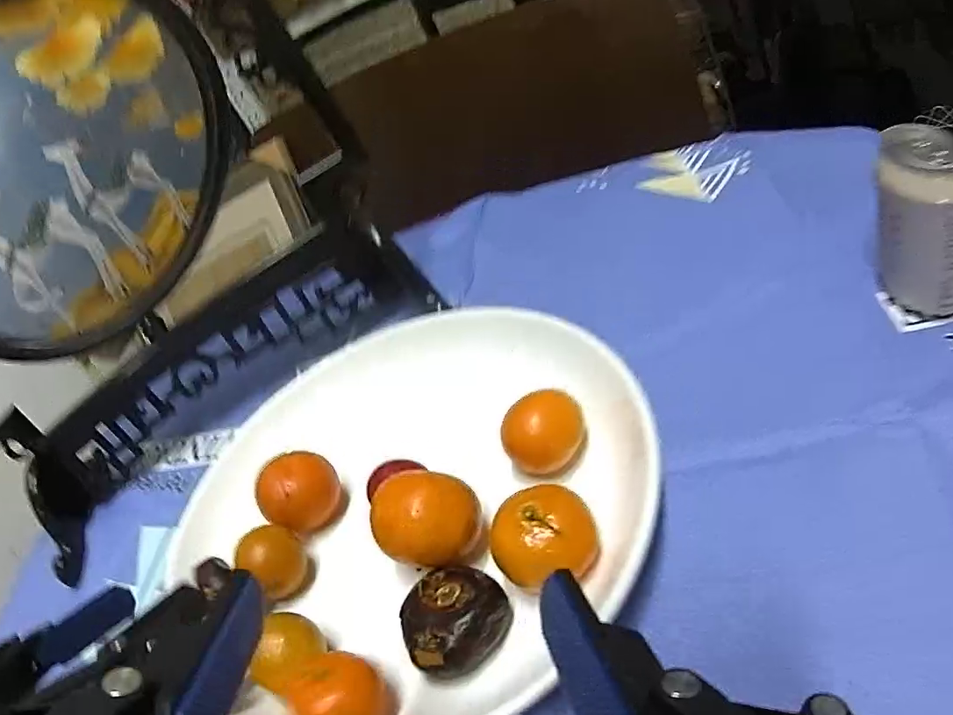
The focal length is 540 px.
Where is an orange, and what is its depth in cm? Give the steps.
Position in the image: (542, 528)
Endpoints: (491, 548), (593, 522)
Apparent size = √((593 − 491)² + (548 − 522)²) = 105 px
Physical size ≈ 3.8 cm
Depth = focal length × physical size ÷ apparent size = 540 × 3.8 ÷ 105 = 19.5 cm
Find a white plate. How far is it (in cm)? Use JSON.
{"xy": [426, 389], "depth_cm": 31.5}
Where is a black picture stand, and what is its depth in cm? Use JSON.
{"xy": [343, 270], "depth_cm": 39.2}
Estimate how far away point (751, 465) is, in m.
0.195
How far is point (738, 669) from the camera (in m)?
0.147
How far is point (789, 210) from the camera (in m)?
0.275
